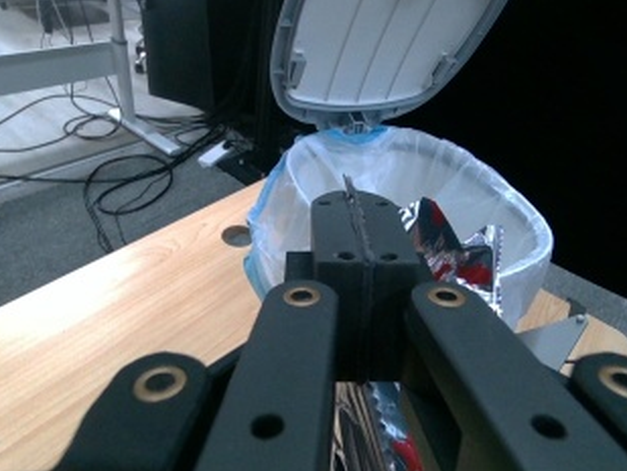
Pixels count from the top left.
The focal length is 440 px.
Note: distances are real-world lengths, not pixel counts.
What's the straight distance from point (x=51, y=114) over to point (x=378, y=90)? 7.0 feet.
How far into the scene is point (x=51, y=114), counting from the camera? 6.7 feet.
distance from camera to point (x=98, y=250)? 4.7 feet.
